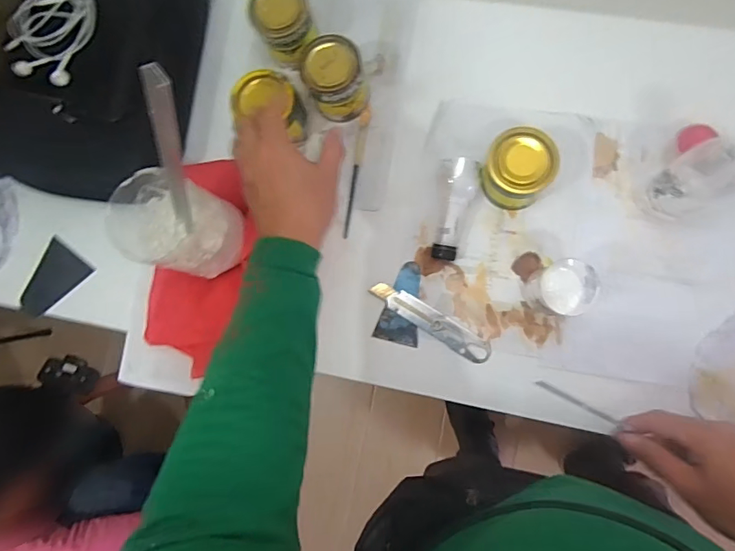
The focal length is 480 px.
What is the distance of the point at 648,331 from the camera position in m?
0.534

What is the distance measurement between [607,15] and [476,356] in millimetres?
439

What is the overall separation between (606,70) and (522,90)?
101 mm

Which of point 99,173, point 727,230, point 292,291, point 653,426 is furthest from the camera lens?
point 99,173

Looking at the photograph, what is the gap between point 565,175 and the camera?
56.1 cm

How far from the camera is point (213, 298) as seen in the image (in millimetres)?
560

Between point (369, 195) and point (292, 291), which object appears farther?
point (369, 195)

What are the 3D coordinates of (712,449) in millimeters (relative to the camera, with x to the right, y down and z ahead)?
(289, 146, 396)

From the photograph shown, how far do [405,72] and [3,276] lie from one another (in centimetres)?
58.6

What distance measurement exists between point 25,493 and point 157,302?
543 millimetres

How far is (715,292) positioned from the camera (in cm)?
52.9

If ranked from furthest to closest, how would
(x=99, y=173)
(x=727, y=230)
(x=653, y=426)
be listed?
(x=99, y=173) → (x=727, y=230) → (x=653, y=426)

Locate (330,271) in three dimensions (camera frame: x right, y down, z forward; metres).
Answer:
(-0.044, -0.005, 0.583)

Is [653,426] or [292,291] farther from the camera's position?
[653,426]

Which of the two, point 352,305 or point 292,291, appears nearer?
point 292,291

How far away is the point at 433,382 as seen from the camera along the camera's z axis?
0.556 metres

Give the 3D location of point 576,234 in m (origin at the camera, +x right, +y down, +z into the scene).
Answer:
(0.246, -0.049, 0.551)

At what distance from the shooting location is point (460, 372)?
555 millimetres

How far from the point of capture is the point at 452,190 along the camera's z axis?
1.766 feet

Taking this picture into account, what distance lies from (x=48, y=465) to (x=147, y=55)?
73.2 centimetres

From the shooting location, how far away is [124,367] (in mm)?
605

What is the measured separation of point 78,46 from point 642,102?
0.665 m

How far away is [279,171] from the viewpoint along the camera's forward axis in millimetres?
410
